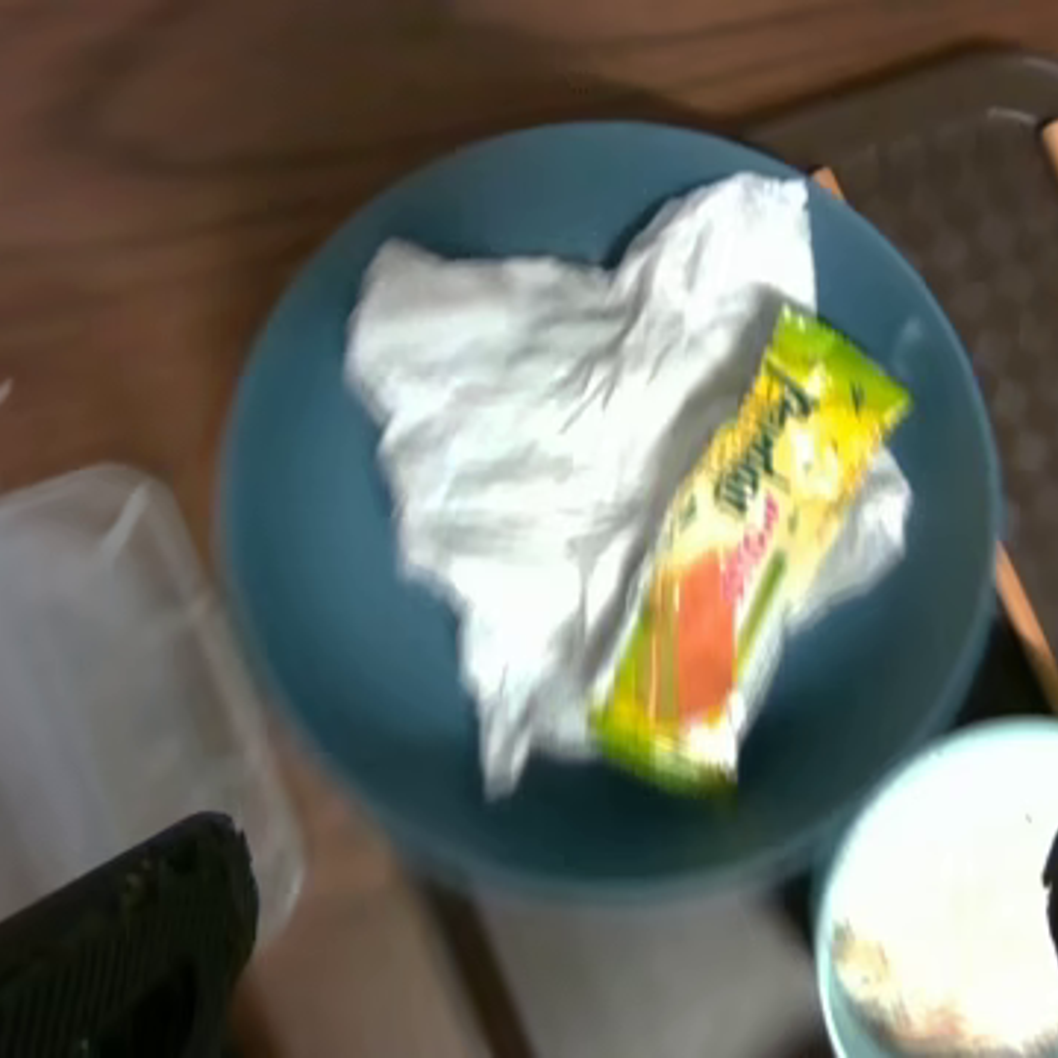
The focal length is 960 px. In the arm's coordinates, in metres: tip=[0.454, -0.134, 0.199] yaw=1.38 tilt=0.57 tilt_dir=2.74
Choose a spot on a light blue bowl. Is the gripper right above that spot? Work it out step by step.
Light blue bowl: at (1018, 765)
Spot straight below the gripper: (566, 711)
Error right in the image ≈ 0.131 m
Error up in the image ≈ -0.016 m
Image right, in the arm's axes = (cos(yaw), sin(yaw)) = (cos(1.38), sin(1.38)) = (0.190, 0.982)
Image up, in the arm's axes = (-sin(yaw), cos(yaw)) = (-0.982, 0.190)
Move = error right × image right + error up × image up = 0.131 × (0.190, 0.982) + (-0.016) × (-0.982, 0.190) = (0.041, 0.126) m
New position = tip + move = (0.454, -0.134) + (0.041, 0.126) = (0.495, -0.008) m
Length of the move = √(0.041² + 0.126²) = 0.133 m
Lined up (within 0.02 m)? 0.133 ≥ 0.02, so no
